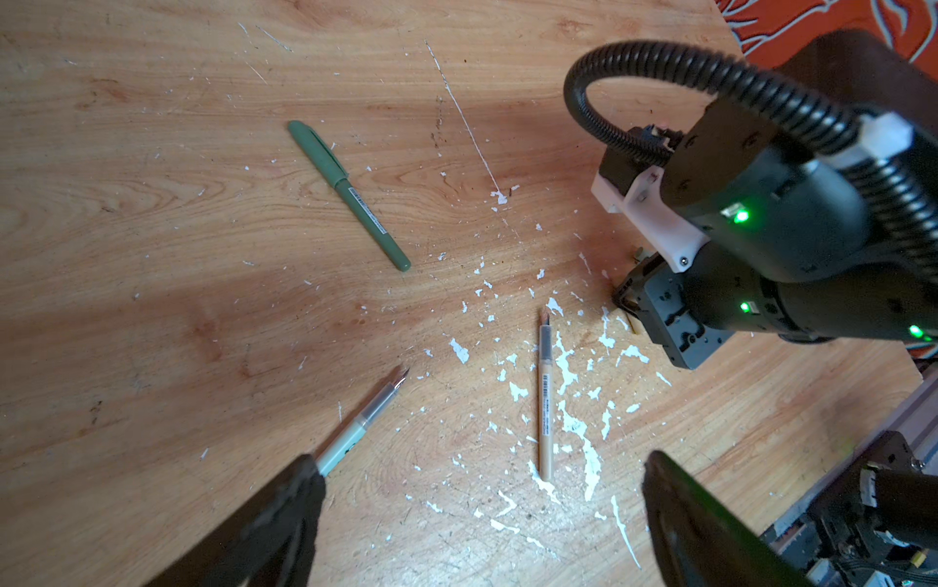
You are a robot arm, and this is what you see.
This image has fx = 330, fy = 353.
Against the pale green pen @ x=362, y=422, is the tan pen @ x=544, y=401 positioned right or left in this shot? right
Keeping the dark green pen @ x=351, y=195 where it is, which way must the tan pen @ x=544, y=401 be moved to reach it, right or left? left
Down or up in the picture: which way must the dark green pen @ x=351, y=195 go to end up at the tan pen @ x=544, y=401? down
